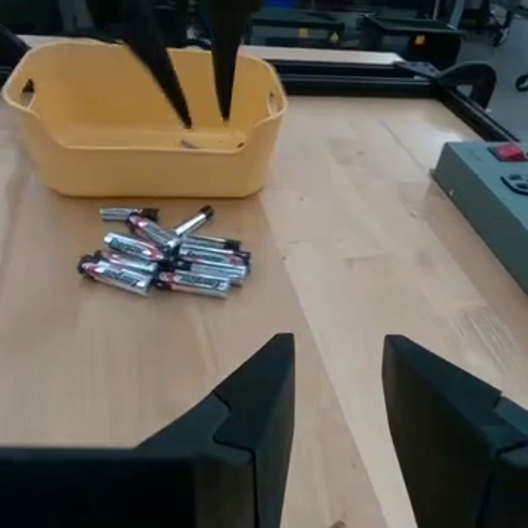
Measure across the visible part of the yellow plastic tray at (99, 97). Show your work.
Actual size ~ 18.1 cm
Edges: (19, 118), (280, 120)
Size in pixels = sqrt((280 - 19)**2 + (120 - 118)**2) = 261 px
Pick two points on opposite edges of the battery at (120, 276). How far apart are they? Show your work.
Actual size ~ 5.1 cm
Edges: (78, 262), (149, 287)
Size in pixels = sqrt((149 - 78)**2 + (287 - 262)**2) = 75 px
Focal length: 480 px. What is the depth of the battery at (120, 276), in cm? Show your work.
Distance = focal length * actual size / size in pixels = 480 * 5.1 / 75 = 32.6 cm
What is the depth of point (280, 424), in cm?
7.8
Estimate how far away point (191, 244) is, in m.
0.336
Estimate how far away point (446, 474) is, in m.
0.072
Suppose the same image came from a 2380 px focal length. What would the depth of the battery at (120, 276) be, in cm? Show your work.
Distance = focal length * actual size / size in pixels = 2380 * 5.1 / 75 = 161.8 cm
